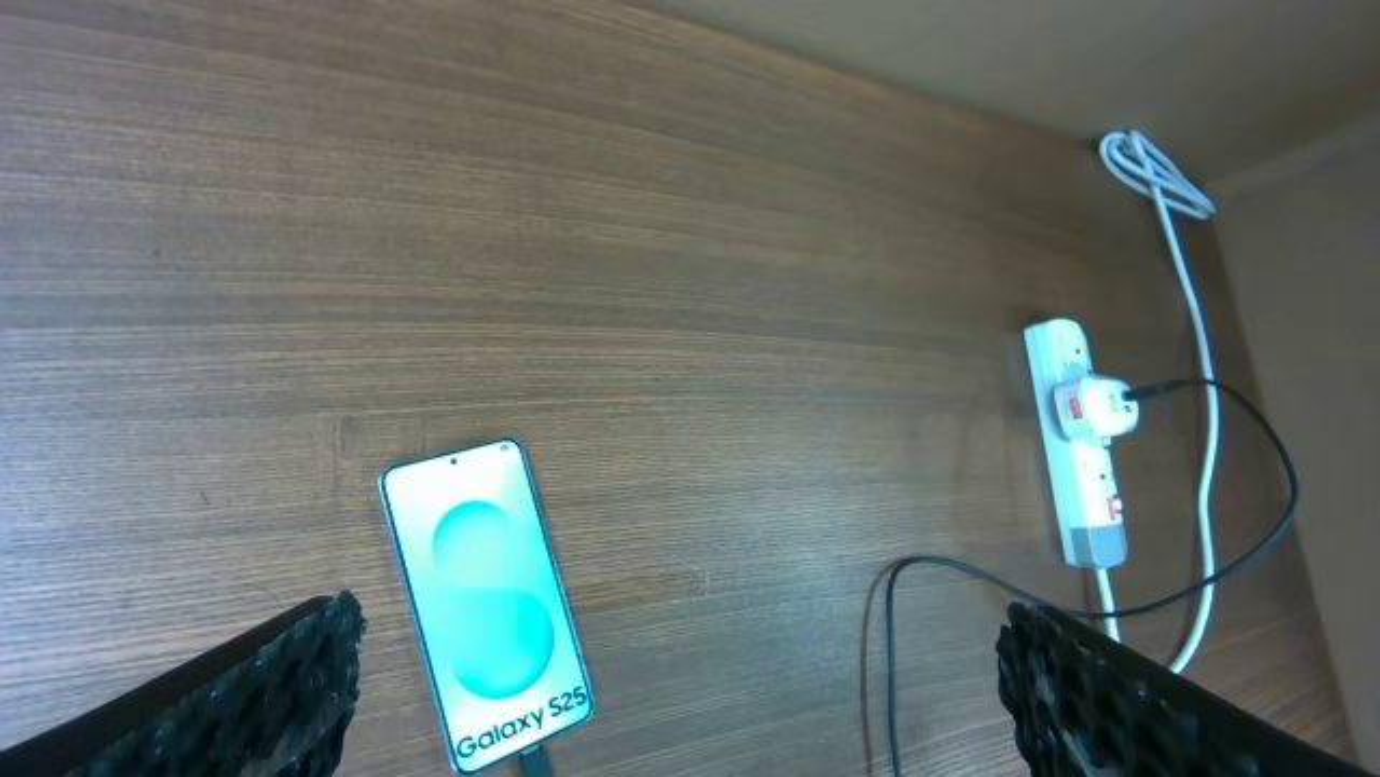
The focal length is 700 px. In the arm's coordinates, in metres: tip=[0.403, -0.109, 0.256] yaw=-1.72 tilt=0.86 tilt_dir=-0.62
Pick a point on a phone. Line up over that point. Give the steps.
Phone: at (481, 575)
Going straight down, the gripper lands at: (417, 603)
Error right in the picture ≈ 0.028 m
Error up in the picture ≈ 0.013 m
Picture right, in the arm's axes = (cos(yaw), sin(yaw)) = (cos(-1.72), sin(-1.72)) = (-0.149, -0.989)
Picture up, in the arm's axes = (-sin(yaw), cos(yaw)) = (0.989, -0.149)
Move = error right × picture right + error up × picture up = 0.028 × (-0.149, -0.989) + 0.013 × (0.989, -0.149) = (0.009, -0.030) m
Target = tip + move = (0.403, -0.109) + (0.009, -0.030) = (0.412, -0.139) m
Length of the move = √(0.009² + (-0.030)²) = 0.031 m
Lined up before moving (within 0.02 m)? 0.031 ≥ 0.02, so no
